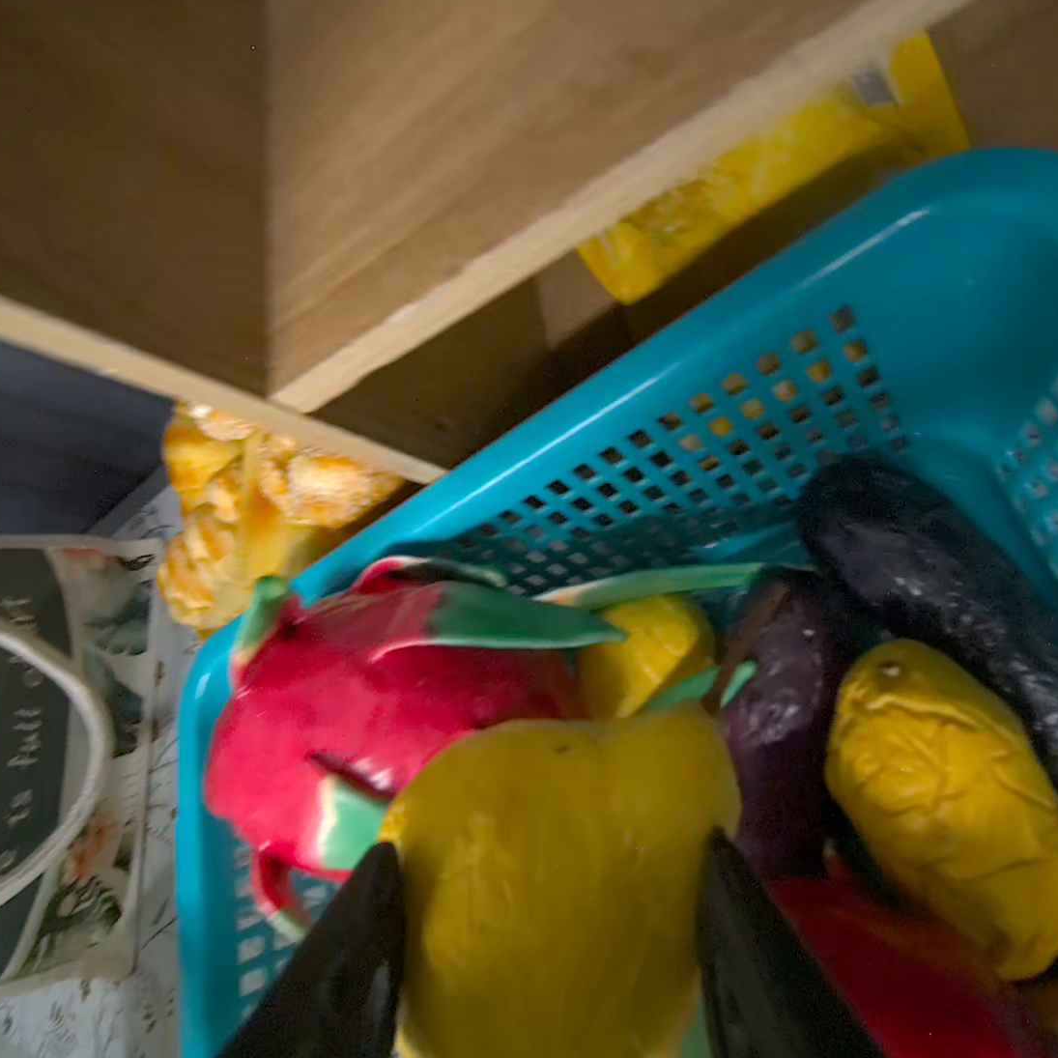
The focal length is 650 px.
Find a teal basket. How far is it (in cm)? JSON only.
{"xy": [991, 333], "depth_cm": 16.8}
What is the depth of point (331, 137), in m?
0.170
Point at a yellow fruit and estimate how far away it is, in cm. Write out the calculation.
Pixel: (940, 787)
Edges: (877, 862), (1036, 759)
Size in pixels = √((1036 − 877)² + (862 − 759)²) = 189 px
True size ≈ 4.4 cm
Depth = focal length × true size / size in pixels = 650 × 4.4 / 189 = 15.1 cm
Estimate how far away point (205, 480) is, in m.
0.435
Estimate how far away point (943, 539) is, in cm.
19.0
